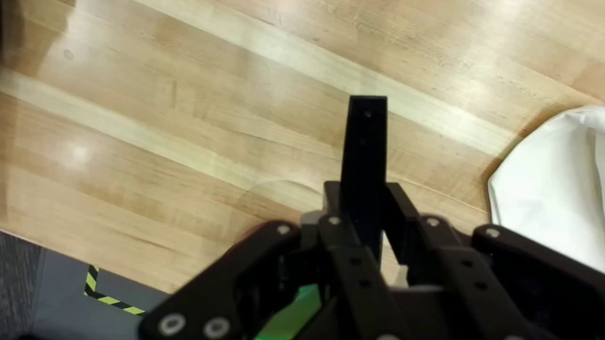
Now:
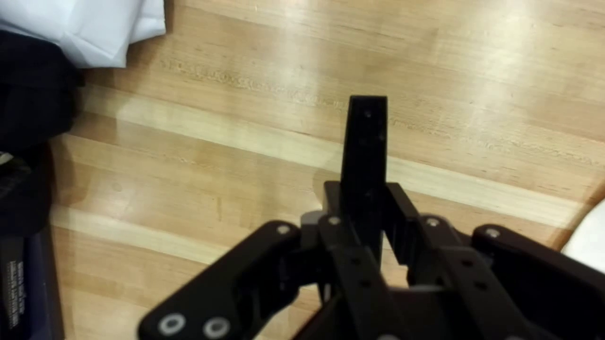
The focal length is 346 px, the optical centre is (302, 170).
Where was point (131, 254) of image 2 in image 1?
[76, 133]
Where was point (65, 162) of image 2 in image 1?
[14, 18]
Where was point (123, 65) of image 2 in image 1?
out of view
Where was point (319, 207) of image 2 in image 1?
[274, 105]
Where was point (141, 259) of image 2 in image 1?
[87, 139]
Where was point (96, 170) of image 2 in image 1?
[47, 32]
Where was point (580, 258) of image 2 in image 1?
[504, 185]
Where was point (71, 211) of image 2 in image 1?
[15, 76]
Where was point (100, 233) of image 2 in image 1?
[46, 105]
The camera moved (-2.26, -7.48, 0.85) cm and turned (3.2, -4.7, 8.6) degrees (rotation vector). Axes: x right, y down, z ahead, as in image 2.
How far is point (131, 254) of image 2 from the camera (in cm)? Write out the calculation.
In image 1: (76, 133)
Lens distortion: small
Corrected for the turn = (76, 133) rotated by (-3.2, 4.7, -8.6) degrees = (113, 184)
Disparity in y = 184 - 254 = -70 px
Pixels from centre = 184 - 170 = 14 px
Depth = (focal length × move down - pixels from centre × move ahead) / disparity = (346 × (-7.48) - 14 × 0.85) / (-70) = (-2588.08 - 11.9) / (-70) = -2599.98 / (-70) = 37.1 cm
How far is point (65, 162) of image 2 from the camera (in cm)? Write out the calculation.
In image 1: (14, 18)
Lens distortion: small
Corrected for the turn = (14, 18) rotated by (-3.2, 4.7, -8.6) degrees = (48, 88)
Disparity in y = 88 - 162 = -74 px
Pixels from centre = 88 - 170 = -82 px
Depth = (focal length × move down - pixels from centre × move ahead) / disparity = (346 × (-7.48) - (-82) × 0.85) / (-74) = (-2588.08 - (-69.7)) / (-74) = -2518.38 / (-74) = 34.0 cm
